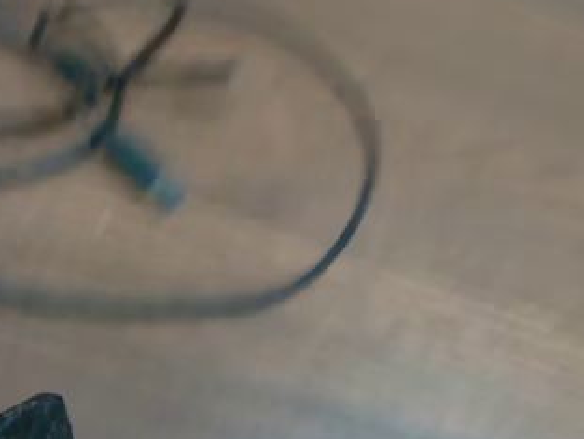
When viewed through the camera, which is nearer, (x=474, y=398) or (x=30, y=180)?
(x=474, y=398)

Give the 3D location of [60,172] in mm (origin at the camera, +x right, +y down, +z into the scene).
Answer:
(-97, -20, 272)

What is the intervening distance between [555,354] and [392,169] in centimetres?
12.4

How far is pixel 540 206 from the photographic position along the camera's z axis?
12.63 inches

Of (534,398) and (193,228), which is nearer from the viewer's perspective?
(534,398)

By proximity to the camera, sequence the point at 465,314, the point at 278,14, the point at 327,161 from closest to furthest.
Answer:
the point at 465,314
the point at 327,161
the point at 278,14

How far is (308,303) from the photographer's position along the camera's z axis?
24.8cm

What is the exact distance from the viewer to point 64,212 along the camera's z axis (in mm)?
258

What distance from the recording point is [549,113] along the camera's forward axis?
15.39 inches

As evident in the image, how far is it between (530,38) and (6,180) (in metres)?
0.387

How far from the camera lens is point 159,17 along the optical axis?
14.58 inches

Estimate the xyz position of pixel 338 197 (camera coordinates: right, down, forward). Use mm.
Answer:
(23, -11, 295)

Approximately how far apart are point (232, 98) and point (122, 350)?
15.9cm

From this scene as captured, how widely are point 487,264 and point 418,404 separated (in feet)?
0.289

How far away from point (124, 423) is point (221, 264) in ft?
0.242

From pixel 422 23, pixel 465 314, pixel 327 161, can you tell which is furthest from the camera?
pixel 422 23

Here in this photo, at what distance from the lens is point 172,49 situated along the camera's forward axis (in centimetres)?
35.1

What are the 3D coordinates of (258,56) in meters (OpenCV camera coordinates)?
(-0.019, -0.096, 0.365)

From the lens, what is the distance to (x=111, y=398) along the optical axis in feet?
0.683

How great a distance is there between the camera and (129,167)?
282 millimetres

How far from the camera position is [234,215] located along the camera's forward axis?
0.274 metres

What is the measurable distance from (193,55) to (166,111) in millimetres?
55

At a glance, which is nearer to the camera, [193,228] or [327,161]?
[193,228]
